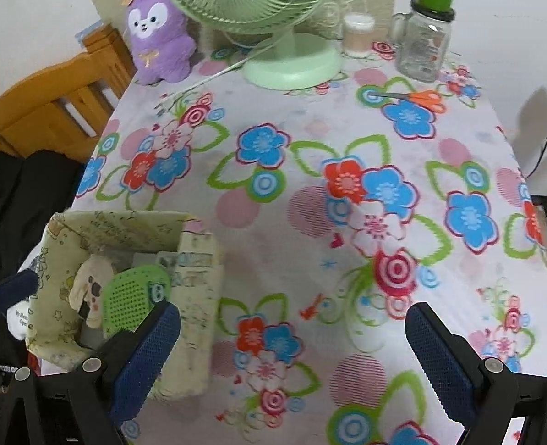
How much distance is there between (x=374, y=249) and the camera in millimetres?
288

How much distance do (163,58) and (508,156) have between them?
602 millimetres

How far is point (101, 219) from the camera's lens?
0.813 feet

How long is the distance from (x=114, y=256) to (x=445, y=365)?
1.113 ft

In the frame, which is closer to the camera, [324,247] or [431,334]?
[431,334]

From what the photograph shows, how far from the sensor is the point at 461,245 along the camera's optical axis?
27.2 centimetres

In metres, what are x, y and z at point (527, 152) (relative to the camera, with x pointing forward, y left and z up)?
(0.651, -0.862, 0.245)

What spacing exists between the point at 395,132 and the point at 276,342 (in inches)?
12.10

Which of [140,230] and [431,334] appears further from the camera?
[140,230]

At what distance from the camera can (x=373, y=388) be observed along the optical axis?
22.8 cm

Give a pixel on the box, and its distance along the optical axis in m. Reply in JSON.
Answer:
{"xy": [196, 316], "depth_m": 0.216}

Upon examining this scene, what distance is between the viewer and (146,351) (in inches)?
3.18

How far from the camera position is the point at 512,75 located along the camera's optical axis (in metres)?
0.435

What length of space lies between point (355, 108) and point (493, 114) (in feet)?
0.836

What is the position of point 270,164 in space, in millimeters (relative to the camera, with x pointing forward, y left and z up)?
(355, 4, 74)

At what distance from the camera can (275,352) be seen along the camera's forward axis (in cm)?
26.0

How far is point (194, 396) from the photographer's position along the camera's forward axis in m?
0.249

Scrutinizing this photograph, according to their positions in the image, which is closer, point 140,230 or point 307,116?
point 140,230
